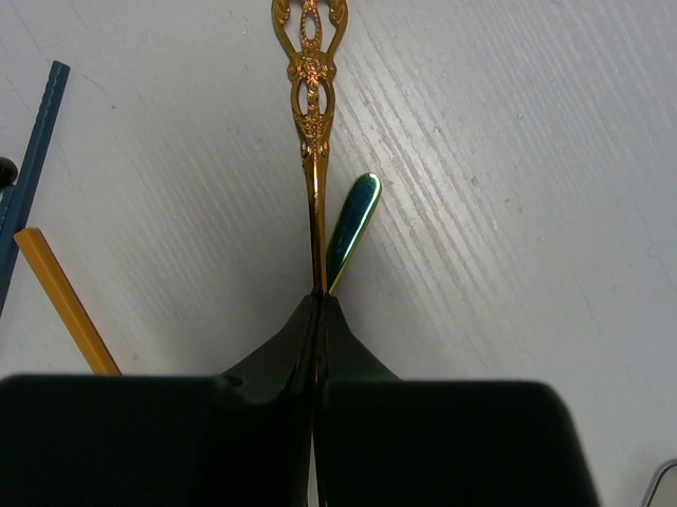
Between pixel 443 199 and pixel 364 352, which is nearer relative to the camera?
pixel 364 352

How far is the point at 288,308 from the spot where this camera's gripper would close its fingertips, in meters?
0.016

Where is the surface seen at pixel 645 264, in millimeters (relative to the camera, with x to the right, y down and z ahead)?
(115, 2, 154)

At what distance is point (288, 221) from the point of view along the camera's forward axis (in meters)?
0.154

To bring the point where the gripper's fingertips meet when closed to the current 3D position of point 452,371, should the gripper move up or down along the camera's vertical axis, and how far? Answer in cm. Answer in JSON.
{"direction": "down", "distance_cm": 2.7}

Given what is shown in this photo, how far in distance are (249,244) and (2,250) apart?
0.307ft

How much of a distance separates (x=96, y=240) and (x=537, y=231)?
0.544 ft

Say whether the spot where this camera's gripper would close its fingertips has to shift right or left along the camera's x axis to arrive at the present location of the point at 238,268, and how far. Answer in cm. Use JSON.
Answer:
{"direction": "left", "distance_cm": 3.2}

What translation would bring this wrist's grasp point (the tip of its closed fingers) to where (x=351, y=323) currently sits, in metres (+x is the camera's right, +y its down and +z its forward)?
(0.011, 0.008, 0.010)

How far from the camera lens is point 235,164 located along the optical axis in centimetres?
15.1

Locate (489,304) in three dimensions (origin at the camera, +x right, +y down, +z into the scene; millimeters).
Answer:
(57, 17, 157)

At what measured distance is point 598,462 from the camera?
0.166m

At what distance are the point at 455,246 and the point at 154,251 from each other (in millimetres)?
113

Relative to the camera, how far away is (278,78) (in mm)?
147

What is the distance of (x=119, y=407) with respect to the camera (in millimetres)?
32

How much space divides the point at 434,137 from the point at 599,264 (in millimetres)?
79

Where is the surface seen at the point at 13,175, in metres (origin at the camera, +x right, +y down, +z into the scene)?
(-0.121, -0.031, 0.152)

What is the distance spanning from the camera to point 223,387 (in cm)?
3.9

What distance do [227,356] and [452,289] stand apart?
0.297 ft

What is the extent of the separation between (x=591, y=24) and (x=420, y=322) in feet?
0.398

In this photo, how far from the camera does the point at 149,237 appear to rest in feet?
0.511

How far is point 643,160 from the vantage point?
149 mm

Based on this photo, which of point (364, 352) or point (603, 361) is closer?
point (364, 352)

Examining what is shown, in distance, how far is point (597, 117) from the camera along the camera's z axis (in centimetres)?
14.7
